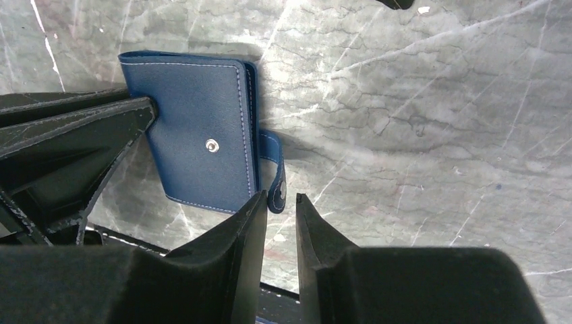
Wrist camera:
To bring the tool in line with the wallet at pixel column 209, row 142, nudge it left.
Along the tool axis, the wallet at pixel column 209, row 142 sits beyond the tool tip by 0.04 m.
